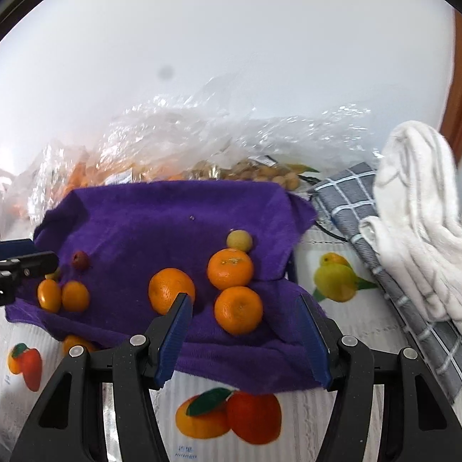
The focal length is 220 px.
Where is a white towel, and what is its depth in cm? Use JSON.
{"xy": [431, 227], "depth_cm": 15.9}
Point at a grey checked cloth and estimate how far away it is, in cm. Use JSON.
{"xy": [391, 288], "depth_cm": 17.9}
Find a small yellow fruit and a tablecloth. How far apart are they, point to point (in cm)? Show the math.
Small yellow fruit: pixel (239, 240), depth ≈ 21.7 cm
Tablecloth: pixel (339, 277), depth ≈ 21.9 cm
Offset across the image ≈ 11.4 cm
Depth offset = 21.9 - 21.7 = 0.2 cm
Straight-line distance = √(offset across the image² + depth offset²) = √(11.4² + 0.2²) = 11.4 cm
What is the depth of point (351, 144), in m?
0.229
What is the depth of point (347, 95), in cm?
28.3
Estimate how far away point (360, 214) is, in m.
0.238
